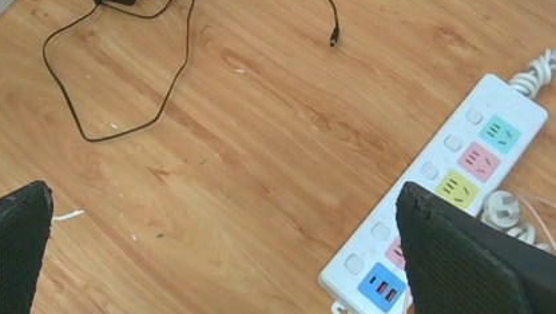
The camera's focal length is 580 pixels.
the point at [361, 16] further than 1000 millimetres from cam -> Nope.
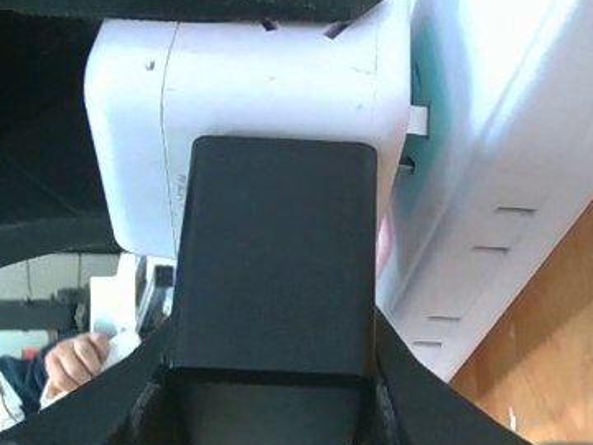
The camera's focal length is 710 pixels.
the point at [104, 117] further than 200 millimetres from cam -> Nope.
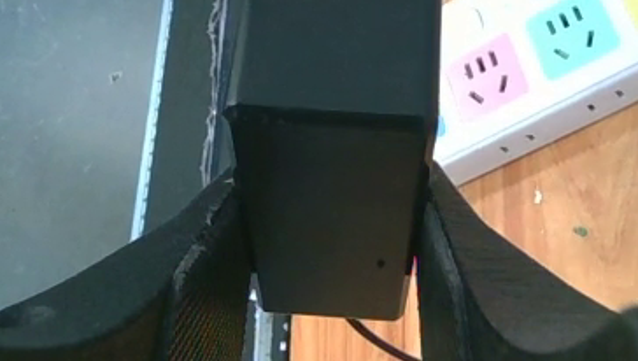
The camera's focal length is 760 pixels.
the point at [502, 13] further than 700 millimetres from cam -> Nope.
